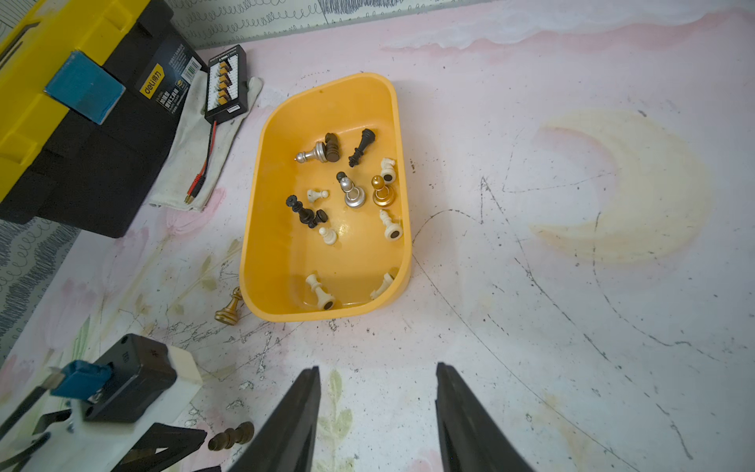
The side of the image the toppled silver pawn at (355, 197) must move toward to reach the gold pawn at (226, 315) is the left.
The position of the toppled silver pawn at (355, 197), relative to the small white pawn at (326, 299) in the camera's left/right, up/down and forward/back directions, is 2.7 centimetres to the right, 9.9 centimetres up and 3.2 centimetres forward.
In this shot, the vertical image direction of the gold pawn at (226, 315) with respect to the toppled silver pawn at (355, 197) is down.
